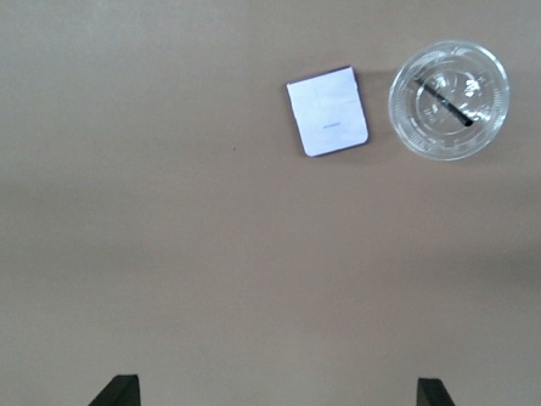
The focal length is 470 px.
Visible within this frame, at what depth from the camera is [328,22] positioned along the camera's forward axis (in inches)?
20.14

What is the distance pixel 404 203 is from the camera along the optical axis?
1.811ft

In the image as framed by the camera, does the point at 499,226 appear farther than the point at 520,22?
Yes

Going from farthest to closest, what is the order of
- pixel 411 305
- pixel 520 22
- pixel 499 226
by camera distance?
pixel 411 305 > pixel 499 226 > pixel 520 22

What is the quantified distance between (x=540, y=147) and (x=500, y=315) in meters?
0.22

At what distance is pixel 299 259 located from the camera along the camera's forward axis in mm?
590

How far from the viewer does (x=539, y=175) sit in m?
0.52

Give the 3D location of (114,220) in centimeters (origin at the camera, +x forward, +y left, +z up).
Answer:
(61.0, 19.4, -2.3)

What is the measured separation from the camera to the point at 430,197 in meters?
0.55

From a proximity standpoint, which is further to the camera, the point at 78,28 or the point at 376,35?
the point at 78,28

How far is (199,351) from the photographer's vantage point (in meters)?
0.65

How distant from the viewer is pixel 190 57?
0.54 m

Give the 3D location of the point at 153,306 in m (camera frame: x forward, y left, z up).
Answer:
(0.636, 0.153, -0.138)

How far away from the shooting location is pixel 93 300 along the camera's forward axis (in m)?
0.65

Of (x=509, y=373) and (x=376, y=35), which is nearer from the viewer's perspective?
(x=376, y=35)

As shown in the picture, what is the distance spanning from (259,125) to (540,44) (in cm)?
32.0

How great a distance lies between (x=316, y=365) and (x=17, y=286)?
0.41 m

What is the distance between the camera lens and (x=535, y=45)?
1.588 ft

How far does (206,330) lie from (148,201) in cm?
18.8

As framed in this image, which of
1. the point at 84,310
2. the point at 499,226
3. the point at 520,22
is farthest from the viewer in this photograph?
the point at 84,310

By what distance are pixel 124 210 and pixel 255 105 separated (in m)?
0.21

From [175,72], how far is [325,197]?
0.22 meters

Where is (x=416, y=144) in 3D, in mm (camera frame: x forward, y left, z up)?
(396, -125, 51)
